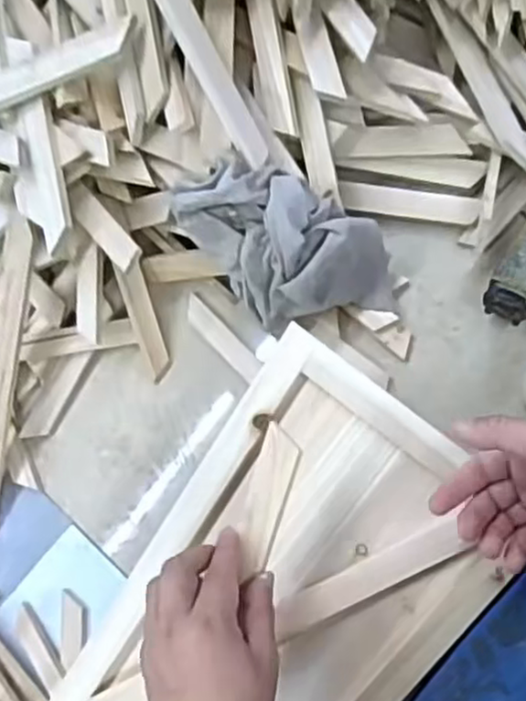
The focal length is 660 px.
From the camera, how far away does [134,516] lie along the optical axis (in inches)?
31.37

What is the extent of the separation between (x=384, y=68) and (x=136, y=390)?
0.423m

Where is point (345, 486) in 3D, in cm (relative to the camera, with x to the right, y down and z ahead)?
(6.5, 10.8, 50.7)

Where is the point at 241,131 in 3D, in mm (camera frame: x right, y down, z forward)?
(-9, -188, 705)

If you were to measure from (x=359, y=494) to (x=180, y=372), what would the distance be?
0.356 m

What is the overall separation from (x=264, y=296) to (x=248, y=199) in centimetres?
9.0

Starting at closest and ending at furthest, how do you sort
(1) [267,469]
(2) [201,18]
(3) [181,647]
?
(3) [181,647] < (1) [267,469] < (2) [201,18]

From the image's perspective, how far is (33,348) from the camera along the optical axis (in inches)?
32.85

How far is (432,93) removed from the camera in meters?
0.710

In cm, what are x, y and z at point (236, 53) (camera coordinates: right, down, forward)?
(-1.2, -26.4, 74.3)

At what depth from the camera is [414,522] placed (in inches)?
19.10

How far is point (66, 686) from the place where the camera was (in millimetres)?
539

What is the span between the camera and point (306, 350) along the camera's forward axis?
0.536m

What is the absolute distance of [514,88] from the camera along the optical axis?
68.5 cm

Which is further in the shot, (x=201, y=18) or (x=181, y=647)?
(x=201, y=18)

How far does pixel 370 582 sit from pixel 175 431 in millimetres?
369

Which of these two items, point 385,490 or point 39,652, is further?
point 39,652

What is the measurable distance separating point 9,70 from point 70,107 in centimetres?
5.7

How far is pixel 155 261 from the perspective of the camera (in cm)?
80.9

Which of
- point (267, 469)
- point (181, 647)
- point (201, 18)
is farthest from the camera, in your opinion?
point (201, 18)

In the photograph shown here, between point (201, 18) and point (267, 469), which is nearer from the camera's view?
point (267, 469)

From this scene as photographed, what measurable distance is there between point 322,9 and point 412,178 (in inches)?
6.56

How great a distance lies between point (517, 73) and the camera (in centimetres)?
68.1
